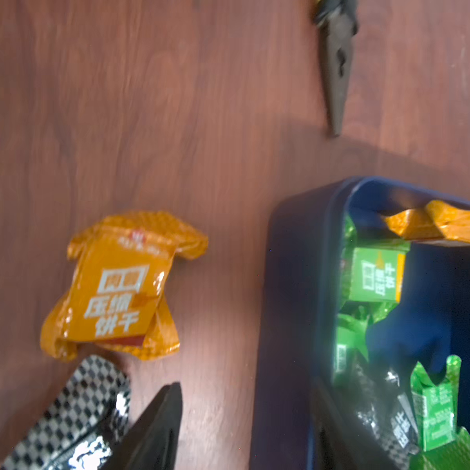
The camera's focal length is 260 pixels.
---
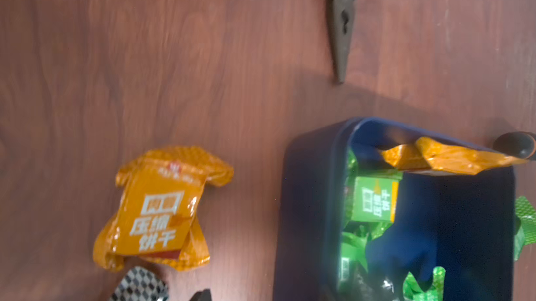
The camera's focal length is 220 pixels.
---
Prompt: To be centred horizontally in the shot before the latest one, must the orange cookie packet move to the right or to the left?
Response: right

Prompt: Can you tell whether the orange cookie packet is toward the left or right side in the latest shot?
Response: left

